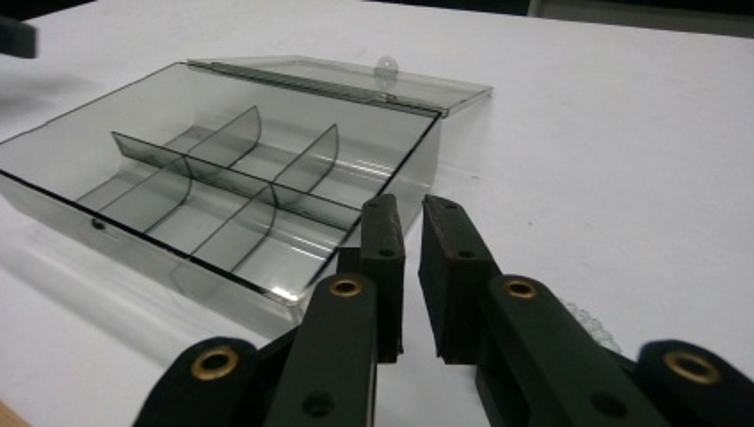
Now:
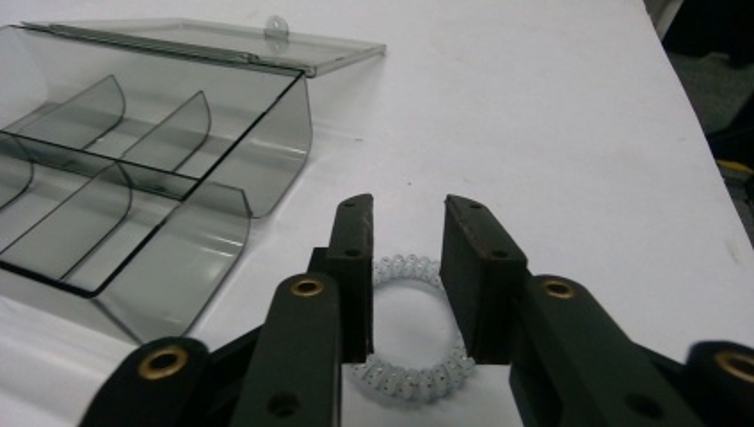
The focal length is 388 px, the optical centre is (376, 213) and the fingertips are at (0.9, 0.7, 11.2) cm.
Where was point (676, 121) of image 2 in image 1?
out of view
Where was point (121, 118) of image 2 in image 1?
[256, 143]
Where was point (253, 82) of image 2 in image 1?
[387, 119]
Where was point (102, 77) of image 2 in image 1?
[247, 108]
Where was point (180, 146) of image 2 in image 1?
[313, 173]
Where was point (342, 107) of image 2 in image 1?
[455, 145]
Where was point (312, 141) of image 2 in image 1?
[434, 176]
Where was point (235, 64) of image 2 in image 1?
[373, 103]
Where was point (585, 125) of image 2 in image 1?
[710, 176]
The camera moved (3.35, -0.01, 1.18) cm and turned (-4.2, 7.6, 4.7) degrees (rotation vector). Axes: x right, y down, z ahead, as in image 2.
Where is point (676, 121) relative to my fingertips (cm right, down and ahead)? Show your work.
Same point in image 1: out of view, so can't triangulate
Estimated depth ~ 22.2 cm
Right of the camera ~ 17.4 cm
Down from the camera ~ -5.3 cm
Offset = (right, down, depth) - fingertips = (17.4, -5.3, 22.2) - (0.9, 0.7, 11.2) = (16.5, -6.0, 11.0) cm
Is that point where the fingertips would close? no
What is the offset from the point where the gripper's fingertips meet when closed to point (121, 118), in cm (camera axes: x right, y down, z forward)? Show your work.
Same point in image 1: (256, 143)
Lens distortion: small
With the camera's turn undone = (256, 143) rotated by (4.2, -7.6, -4.7) degrees = (187, 122)
Parallax in x = 187 - 121 = 66 px
Pixels from centre = 187 - 376 = -189 px
Depth = (focal length * move right - pixels from centre * move ahead) / parallax = (388 * 3.35 - (-189) * 1.18) / 66 = (1299.8 - (-223.02)) / 66 = 1522.82 / 66 = 23.1 cm
Right of the camera = (x - centre x) * depth / focal length = (121 - 376) * 23.1 / 388 = -15.2 cm
Down from the camera = (y - centre y) * depth / focal length = (118 - 213) * 23.1 / 388 = -5.7 cm
Offset = (right, down, depth) - fingertips = (-15.2, -5.7, 23.1) - (0.9, 0.7, 11.2) = (-16.1, -6.4, 11.9) cm
Is that point where the fingertips would close? no
